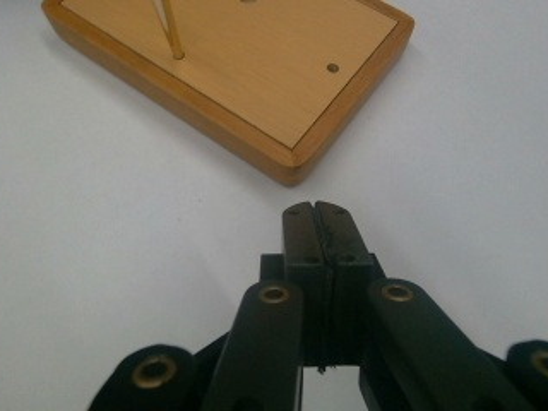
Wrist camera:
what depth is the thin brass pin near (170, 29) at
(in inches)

7.1 inches

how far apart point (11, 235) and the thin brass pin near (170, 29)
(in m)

0.121 metres

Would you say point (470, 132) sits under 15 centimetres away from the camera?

no

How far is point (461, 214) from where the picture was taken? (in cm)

18.0 centimetres

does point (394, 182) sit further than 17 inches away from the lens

no

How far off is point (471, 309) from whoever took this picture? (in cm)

16.3 centimetres

